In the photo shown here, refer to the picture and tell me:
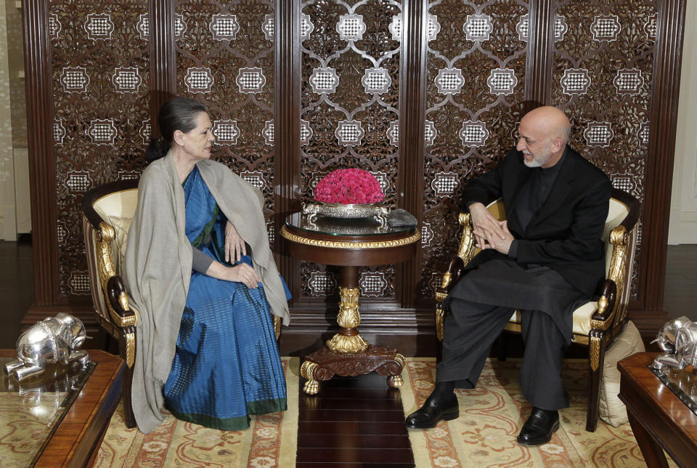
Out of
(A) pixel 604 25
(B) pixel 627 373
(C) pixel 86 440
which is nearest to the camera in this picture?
(C) pixel 86 440

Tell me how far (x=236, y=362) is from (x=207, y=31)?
6.72 feet

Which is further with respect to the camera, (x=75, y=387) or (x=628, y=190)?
(x=628, y=190)

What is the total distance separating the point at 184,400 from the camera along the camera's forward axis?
3898 millimetres

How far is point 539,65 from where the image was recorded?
469 cm

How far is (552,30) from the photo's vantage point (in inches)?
183

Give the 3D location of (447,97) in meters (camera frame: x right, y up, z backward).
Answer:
(0.60, 0.83, -4.73)

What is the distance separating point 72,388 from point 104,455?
3.12 ft

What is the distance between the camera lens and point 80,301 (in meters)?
4.93

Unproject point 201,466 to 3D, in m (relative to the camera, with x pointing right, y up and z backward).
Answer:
(-0.66, -1.04, -3.46)

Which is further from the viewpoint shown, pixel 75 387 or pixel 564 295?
pixel 564 295

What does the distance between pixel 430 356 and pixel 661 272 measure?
61.4 inches

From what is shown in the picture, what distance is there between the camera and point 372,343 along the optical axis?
494 centimetres

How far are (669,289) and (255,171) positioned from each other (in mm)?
3783

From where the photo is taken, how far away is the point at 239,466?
11.4ft

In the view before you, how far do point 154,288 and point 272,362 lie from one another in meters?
0.70

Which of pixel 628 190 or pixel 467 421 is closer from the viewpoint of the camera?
pixel 467 421

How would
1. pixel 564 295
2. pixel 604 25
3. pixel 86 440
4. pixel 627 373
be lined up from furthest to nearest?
pixel 604 25 → pixel 564 295 → pixel 627 373 → pixel 86 440

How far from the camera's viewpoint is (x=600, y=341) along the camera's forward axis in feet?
12.3

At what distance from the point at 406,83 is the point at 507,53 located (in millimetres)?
643

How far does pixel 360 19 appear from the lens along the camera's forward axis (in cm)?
466

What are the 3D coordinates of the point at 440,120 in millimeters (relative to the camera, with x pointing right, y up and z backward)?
(566, 700, -4777)

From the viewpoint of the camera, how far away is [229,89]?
15.5 ft
